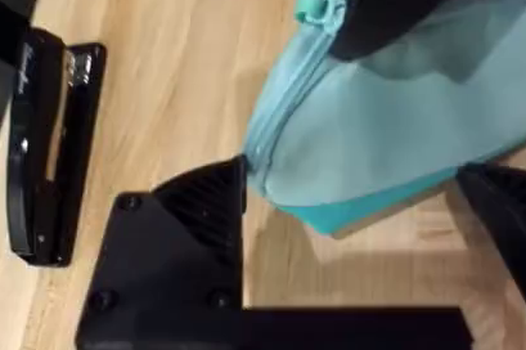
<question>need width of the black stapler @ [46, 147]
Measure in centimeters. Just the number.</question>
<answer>6.0</answer>
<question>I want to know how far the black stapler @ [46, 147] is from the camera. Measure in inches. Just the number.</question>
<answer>13.9</answer>
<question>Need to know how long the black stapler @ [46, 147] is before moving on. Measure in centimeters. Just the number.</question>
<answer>16.9</answer>
